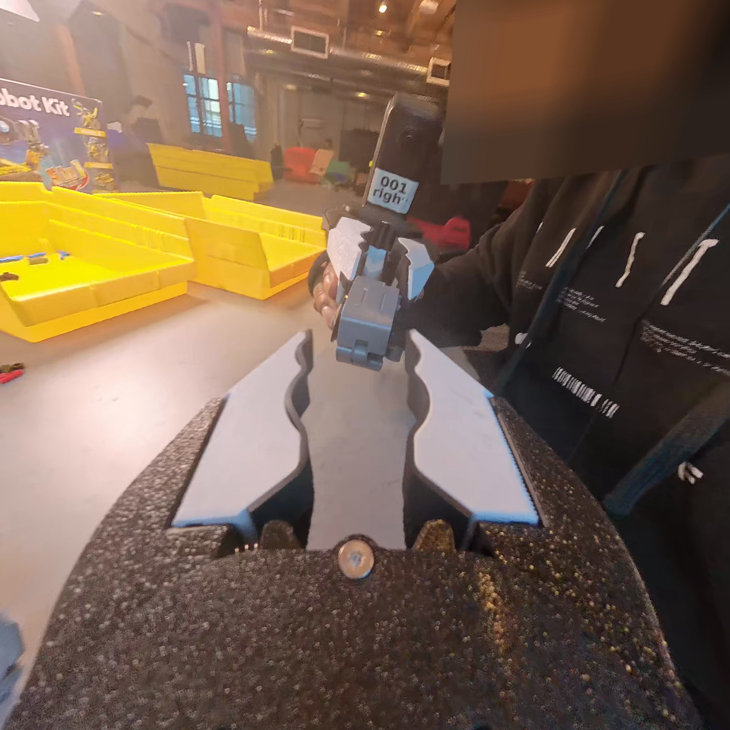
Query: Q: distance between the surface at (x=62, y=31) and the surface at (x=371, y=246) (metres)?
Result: 0.67
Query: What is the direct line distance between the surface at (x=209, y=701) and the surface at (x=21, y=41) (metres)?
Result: 0.81
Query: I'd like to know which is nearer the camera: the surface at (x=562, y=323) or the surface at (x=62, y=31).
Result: surface at (x=562, y=323)
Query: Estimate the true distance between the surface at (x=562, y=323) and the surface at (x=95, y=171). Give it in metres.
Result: 0.76
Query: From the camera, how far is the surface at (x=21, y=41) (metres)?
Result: 0.45
